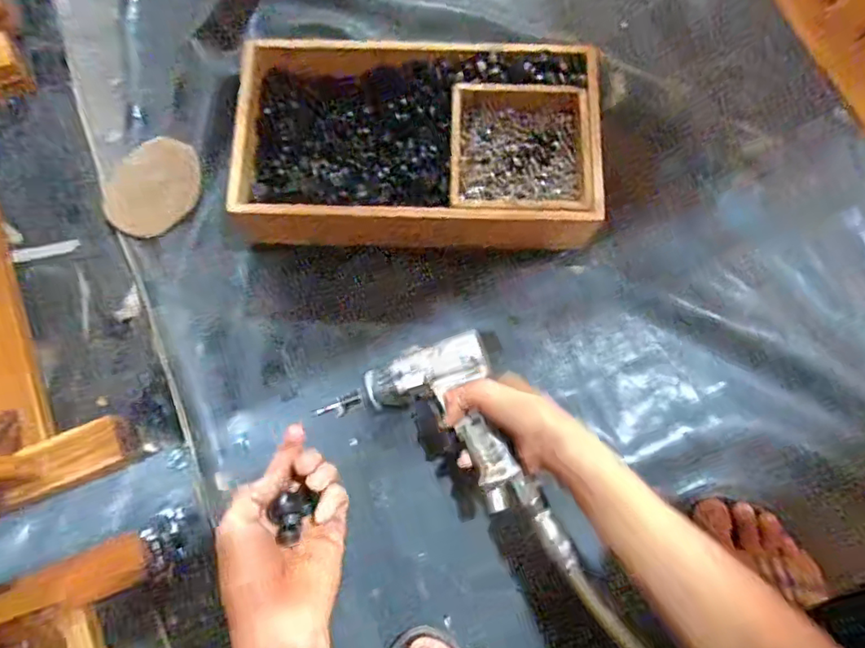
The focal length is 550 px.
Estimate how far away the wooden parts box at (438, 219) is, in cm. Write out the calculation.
Edges: (230, 148), (604, 155)
Actual span ≈ 40.0 cm
Span in the image = √((604 − 230)² + (155 − 148)²) = 374 px
Distance = focal length × actual span ÷ span in the image = 550 × 40.0 ÷ 374 = 58.8 cm
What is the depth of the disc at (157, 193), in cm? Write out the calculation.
Edges: (152, 138), (152, 238)
Actual span ≈ 10.8 cm
Span in the image = 238 − 138 = 100 px
Distance = focal length × actual span ÷ span in the image = 550 × 10.8 ÷ 100 = 59.4 cm
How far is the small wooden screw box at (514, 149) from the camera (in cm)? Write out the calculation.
Edges: (450, 147), (590, 147)
Actual span ≈ 14.5 cm
Span in the image = 590 − 450 = 140 px
Distance = focal length × actual span ÷ span in the image = 550 × 14.5 ÷ 140 = 57.0 cm
